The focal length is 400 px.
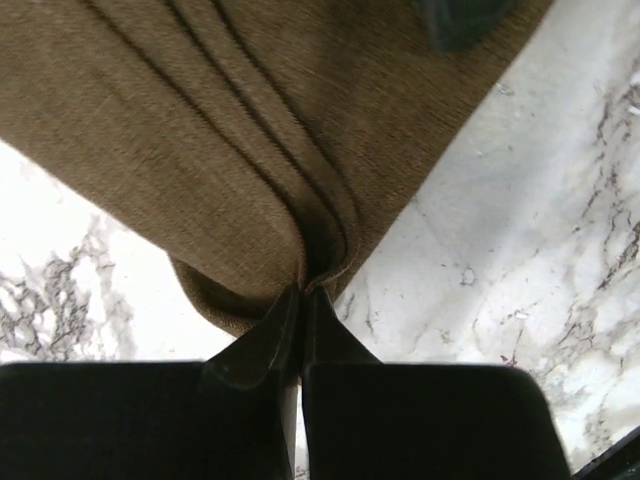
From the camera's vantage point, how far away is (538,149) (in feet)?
0.402

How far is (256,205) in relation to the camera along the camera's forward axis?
13.4 cm

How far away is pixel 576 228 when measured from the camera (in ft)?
0.445

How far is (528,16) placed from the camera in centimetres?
9.8

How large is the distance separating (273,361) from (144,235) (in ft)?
0.285

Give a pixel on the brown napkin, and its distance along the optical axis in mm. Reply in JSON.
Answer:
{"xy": [201, 119], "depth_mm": 122}

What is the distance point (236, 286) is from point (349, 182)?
59mm

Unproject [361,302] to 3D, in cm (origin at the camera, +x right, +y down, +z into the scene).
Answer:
(1.8, 2.7, 17.3)

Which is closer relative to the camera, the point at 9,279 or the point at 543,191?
the point at 543,191

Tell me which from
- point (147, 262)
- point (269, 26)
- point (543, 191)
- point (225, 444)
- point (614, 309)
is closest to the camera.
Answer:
point (225, 444)

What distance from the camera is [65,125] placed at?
0.411 ft

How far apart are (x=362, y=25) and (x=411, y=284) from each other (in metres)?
0.098

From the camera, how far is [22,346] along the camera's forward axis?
0.244m

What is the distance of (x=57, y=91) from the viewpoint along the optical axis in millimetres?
121

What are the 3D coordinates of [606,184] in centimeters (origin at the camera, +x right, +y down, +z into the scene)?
(9.2, -1.8, 12.5)

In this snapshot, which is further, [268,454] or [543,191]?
[543,191]

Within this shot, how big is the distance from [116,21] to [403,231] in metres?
0.112

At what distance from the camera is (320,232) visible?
138 mm
